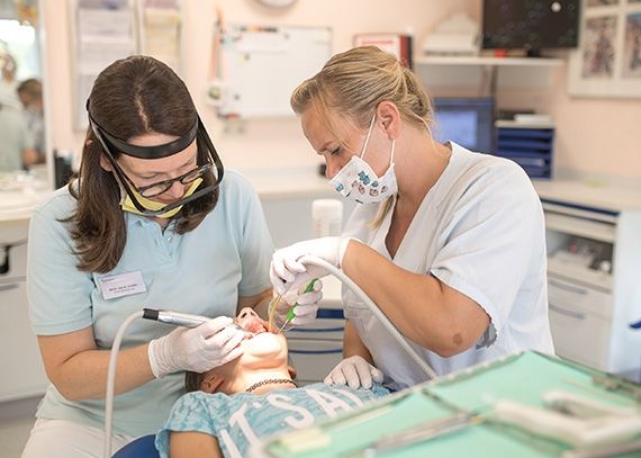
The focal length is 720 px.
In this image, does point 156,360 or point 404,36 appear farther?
point 404,36

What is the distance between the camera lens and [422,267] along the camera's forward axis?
4.92 feet

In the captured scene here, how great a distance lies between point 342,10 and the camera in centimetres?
408

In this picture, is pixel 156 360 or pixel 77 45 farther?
pixel 77 45

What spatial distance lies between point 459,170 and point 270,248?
0.60 m

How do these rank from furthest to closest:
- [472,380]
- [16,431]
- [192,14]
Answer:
[192,14] → [16,431] → [472,380]

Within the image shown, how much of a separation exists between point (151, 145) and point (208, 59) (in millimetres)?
2387

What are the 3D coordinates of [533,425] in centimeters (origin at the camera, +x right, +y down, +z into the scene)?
(23, 22, 79)

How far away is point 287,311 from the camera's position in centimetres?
166

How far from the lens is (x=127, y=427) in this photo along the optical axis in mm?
1630

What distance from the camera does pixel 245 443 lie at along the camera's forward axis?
4.32 ft

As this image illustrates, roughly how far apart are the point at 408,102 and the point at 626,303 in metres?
2.26

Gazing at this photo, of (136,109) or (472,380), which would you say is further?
(136,109)

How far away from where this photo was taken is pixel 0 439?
2.98 meters

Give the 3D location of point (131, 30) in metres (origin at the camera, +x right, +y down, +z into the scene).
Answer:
(-0.92, -0.96, 3.48)

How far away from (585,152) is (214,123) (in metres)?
2.08

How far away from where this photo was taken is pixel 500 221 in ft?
4.42

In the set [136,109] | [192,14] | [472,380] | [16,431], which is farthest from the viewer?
[192,14]

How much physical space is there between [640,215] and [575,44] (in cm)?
122

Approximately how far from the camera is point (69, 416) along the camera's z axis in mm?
1617

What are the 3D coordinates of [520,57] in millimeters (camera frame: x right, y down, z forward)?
(1154, -988, 4154)

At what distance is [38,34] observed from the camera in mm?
3256

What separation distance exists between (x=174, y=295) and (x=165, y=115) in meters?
0.43
